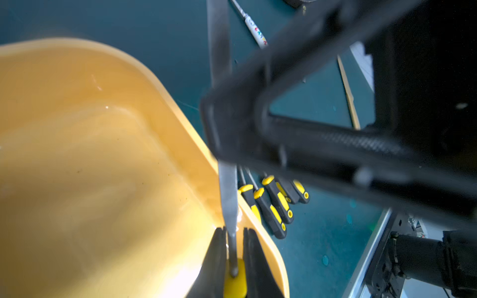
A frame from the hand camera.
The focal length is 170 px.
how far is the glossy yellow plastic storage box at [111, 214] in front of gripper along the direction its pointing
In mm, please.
38 mm

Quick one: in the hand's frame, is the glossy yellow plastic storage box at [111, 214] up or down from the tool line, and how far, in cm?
2.4 cm down

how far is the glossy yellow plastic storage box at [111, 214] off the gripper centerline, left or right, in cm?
10.5 cm to the left

